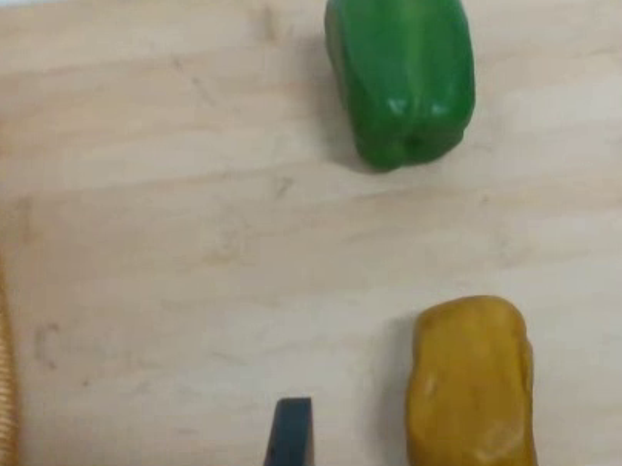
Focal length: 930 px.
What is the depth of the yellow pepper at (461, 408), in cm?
36.5
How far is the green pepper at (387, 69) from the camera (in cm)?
42.1
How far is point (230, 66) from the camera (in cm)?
48.5
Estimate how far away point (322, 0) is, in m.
0.501
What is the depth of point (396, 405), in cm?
41.8
